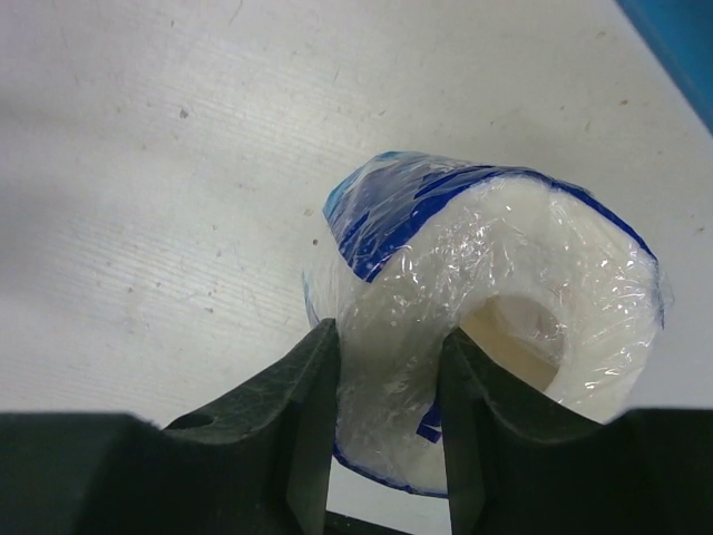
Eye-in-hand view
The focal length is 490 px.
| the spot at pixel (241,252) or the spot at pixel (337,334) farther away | spot at pixel (241,252) |
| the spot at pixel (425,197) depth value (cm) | 13.8 |
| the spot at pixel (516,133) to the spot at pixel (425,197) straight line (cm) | 20.1 |
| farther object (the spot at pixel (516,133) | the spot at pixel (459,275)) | spot at pixel (516,133) |
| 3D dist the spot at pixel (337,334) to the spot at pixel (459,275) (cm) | 3.7 |
